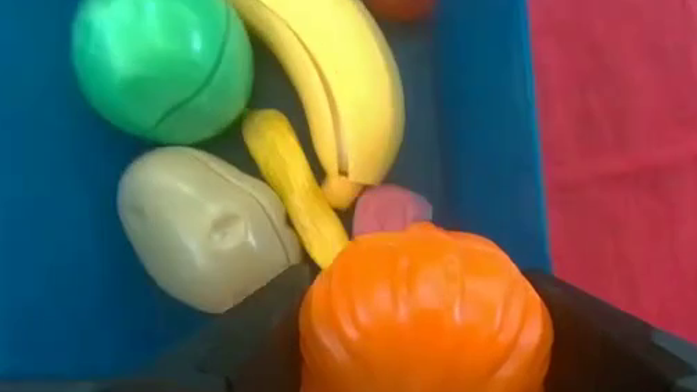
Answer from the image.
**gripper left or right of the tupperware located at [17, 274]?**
right

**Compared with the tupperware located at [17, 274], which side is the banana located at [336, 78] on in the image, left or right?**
right

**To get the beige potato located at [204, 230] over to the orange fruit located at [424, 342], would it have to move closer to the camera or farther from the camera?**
closer

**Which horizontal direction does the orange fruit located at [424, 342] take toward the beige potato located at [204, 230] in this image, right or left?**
left

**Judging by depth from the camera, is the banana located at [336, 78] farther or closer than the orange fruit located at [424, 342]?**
farther

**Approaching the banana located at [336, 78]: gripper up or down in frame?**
up

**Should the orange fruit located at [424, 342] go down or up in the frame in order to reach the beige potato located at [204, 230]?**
up

